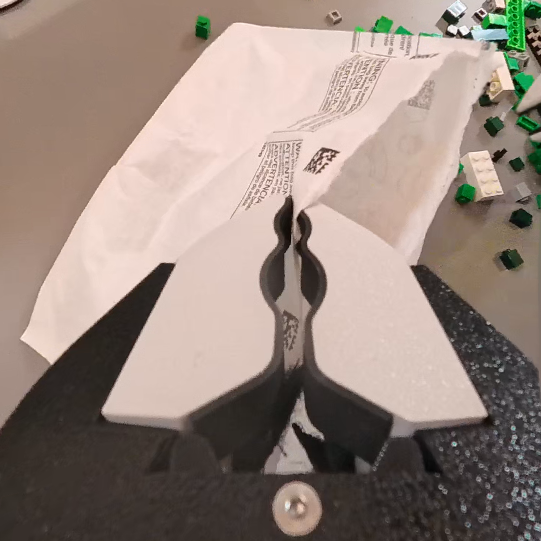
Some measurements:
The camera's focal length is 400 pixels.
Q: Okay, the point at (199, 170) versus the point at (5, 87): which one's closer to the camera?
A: The point at (199, 170)
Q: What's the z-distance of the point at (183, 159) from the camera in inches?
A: 7.9 in
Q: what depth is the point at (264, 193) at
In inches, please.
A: 5.6 in
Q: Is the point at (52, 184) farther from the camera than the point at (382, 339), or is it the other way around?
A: The point at (52, 184)
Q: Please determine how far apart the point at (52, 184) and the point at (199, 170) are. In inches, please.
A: 3.4 in
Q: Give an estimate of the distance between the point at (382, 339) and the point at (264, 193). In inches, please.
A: 3.2 in
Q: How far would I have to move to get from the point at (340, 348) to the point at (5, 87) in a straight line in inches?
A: 9.8 in
